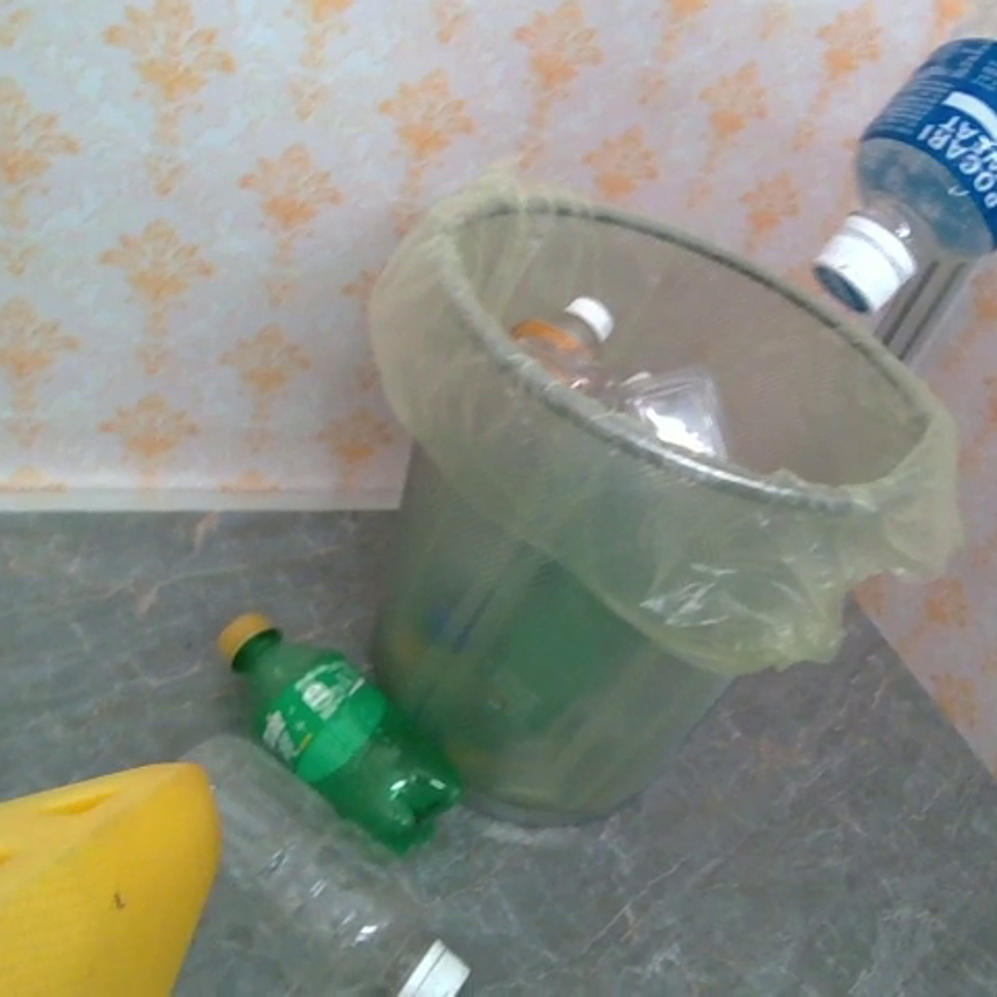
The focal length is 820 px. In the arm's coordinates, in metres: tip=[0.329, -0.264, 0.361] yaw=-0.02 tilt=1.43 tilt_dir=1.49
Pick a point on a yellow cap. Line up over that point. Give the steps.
Yellow cap: at (252, 624)
Where the gripper would land: below the image
Error right in the image ≈ -0.101 m
Error up in the image ≈ 0.278 m
Image right, in the arm's axes = (cos(yaw), sin(yaw)) = (cos(-0.02), sin(-0.02)) = (1.000, -0.020)
Image up, in the arm's axes = (-sin(yaw), cos(yaw)) = (0.020, 1.000)
Move = error right · image right + error up · image up = -0.101 · (1.000, -0.020) + 0.278 · (0.020, 1.000) = (-0.095, 0.280) m
Goal = tip + move = (0.329, -0.264) + (-0.095, 0.280) = (0.234, 0.016) m
Distance to move = √((-0.095)² + 0.280²) = 0.296 m
Lined up before the move (within 0.02 m)? 0.296 ≥ 0.02, so no
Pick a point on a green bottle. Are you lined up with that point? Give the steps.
Green bottle: at (327, 721)
Where the gripper would land: below the image
Error right in the image ≈ -0.042 m
Error up in the image ≈ 0.220 m
Image right, in the arm's axes = (cos(yaw), sin(yaw)) = (cos(-0.02), sin(-0.02)) = (1.000, -0.020)
Image up, in the arm's axes = (-sin(yaw), cos(yaw)) = (0.020, 1.000)
Move = error right · image right + error up · image up = -0.042 · (1.000, -0.020) + 0.220 · (0.020, 1.000) = (-0.038, 0.221) m
Goal = tip + move = (0.329, -0.264) + (-0.038, 0.221) = (0.291, -0.043) m
Distance to move = √((-0.038)² + 0.221²) = 0.224 m
Lined up (within 0.02 m)? 0.224 ≥ 0.02, so no
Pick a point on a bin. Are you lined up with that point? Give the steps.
Bin: at (588, 572)
Where the gripper would land: below the image
Error right in the image ≈ 0.039 m
Error up in the image ≈ 0.199 m
Image right, in the arm's axes = (cos(yaw), sin(yaw)) = (cos(-0.02), sin(-0.02)) = (1.000, -0.020)
Image up, in the arm's axes = (-sin(yaw), cos(yaw)) = (0.020, 1.000)
Move = error right · image right + error up · image up = 0.039 · (1.000, -0.020) + 0.199 · (0.020, 1.000) = (0.043, 0.198) m
Goal = tip + move = (0.329, -0.264) + (0.043, 0.198) = (0.372, -0.066) m
Distance to move = √(0.043² + 0.198²) = 0.203 m
Lined up (within 0.02 m)? 0.203 ≥ 0.02, so no
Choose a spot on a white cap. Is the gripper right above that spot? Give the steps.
White cap: at (867, 264)
Where the gripper would land: below the image
Error right in the image ≈ 0.084 m
Error up in the image ≈ 0.221 m
Image right, in the arm's axes = (cos(yaw), sin(yaw)) = (cos(-0.02), sin(-0.02)) = (1.000, -0.020)
Image up, in the arm's axes = (-sin(yaw), cos(yaw)) = (0.020, 1.000)
Move = error right · image right + error up · image up = 0.084 · (1.000, -0.020) + 0.221 · (0.020, 1.000) = (0.088, 0.219) m
Goal = tip + move = (0.329, -0.264) + (0.088, 0.219) = (0.417, -0.045) m
Distance to move = √(0.088² + 0.219²) = 0.236 m
Lined up (within 0.02 m)? 0.236 ≥ 0.02, so no
